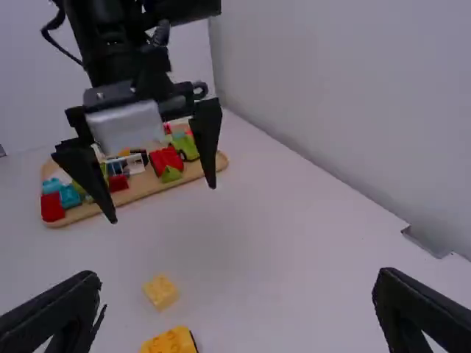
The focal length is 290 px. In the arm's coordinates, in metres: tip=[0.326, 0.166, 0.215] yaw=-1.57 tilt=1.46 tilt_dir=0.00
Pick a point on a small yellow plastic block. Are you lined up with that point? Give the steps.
Small yellow plastic block: at (160, 290)
Where the gripper would land if it went straight down: below the image
Error right in the image ≈ -0.112 m
Error up in the image ≈ 0.176 m
Image right, in the arm's axes = (cos(yaw), sin(yaw)) = (cos(-1.57), sin(-1.57)) = (0.001, -1.000)
Image up, in the arm's axes = (-sin(yaw), cos(yaw)) = (1.000, 0.001)
Move = error right × image right + error up × image up = -0.112 × (0.001, -1.000) + 0.176 × (1.000, 0.001) = (0.176, 0.112) m
Target = tip + move = (0.326, 0.166) + (0.176, 0.112) = (0.502, 0.278) m
Length of the move = √(0.176² + 0.112²) = 0.209 m
Lined up (within 0.02 m)? 0.209 ≥ 0.02, so no
